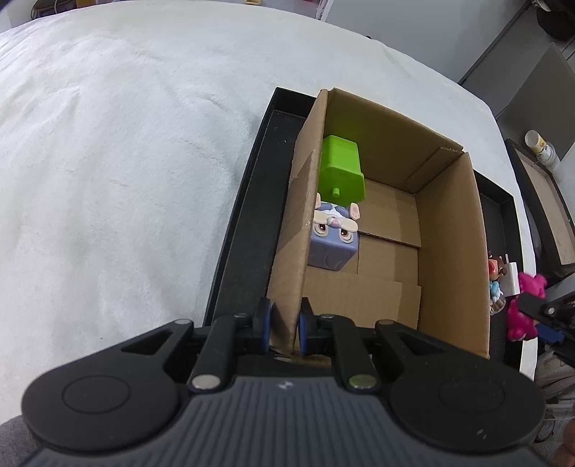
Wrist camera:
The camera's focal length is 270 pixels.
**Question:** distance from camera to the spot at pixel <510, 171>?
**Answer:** 39.7 centimeters

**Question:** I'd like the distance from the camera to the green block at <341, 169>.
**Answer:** 20.0 centimeters

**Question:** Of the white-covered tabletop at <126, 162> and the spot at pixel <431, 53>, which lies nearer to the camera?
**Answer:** the white-covered tabletop at <126, 162>

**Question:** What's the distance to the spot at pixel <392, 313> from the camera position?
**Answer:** 21.8 centimeters

